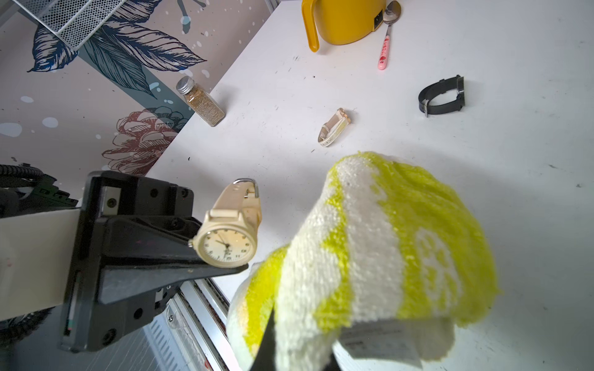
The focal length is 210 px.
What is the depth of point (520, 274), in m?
0.227
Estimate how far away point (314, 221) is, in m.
0.083
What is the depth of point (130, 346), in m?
0.384
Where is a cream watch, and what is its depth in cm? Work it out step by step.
Pixel: (224, 243)
Opposite edges: (209, 210), (257, 236)
Size in the image = sqrt((257 - 209)^2 + (236 - 210)^2) = 55 px
Real size: about 2.9 cm
Distance from the camera = focal length * real size / size in the image = 210 * 2.9 / 55 = 11.1 cm
